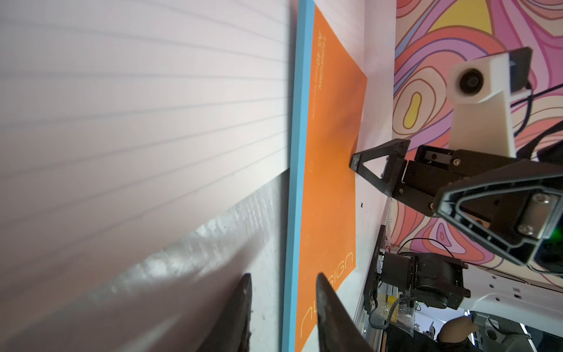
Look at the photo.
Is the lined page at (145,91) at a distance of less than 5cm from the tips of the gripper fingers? No.
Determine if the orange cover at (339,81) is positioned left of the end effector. No.
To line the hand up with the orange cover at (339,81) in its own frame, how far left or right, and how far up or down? Right: 0.045m, up: 0.078m.
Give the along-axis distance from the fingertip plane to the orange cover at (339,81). Approximately 0.109m.
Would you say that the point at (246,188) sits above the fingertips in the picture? Yes.
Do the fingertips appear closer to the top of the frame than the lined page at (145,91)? No.
